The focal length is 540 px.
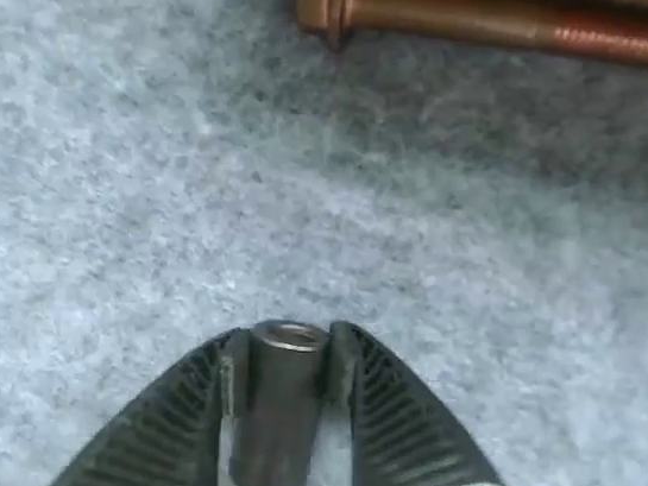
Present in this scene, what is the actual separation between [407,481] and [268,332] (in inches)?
1.78

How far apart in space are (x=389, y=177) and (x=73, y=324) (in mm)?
97

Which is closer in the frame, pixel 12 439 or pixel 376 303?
pixel 376 303

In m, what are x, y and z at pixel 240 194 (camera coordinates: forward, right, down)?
(0.136, -0.021, -0.012)

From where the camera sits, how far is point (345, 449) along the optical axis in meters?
0.140

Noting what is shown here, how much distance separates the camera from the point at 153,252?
144 mm

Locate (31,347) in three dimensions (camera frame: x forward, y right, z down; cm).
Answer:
(15.7, -8.4, 3.0)

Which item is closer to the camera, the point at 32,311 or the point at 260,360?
the point at 260,360

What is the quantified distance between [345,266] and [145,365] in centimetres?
6.3

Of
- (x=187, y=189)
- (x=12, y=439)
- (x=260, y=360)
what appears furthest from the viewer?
(x=12, y=439)

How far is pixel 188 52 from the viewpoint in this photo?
0.133 meters

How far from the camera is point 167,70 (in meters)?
0.135

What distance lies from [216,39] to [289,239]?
2.04 inches

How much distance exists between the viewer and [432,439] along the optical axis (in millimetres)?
91

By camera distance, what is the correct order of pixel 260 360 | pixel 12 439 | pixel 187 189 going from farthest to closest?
1. pixel 12 439
2. pixel 187 189
3. pixel 260 360

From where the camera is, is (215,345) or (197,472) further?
(215,345)

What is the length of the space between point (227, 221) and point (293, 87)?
37 mm

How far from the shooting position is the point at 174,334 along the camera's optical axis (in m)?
0.146

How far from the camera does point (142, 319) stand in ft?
0.483

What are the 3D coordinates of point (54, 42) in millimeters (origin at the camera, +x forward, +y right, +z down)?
(139, -69, -51)

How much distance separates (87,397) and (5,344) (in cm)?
2.9

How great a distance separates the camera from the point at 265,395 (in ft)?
0.380

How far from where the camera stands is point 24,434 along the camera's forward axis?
161 mm
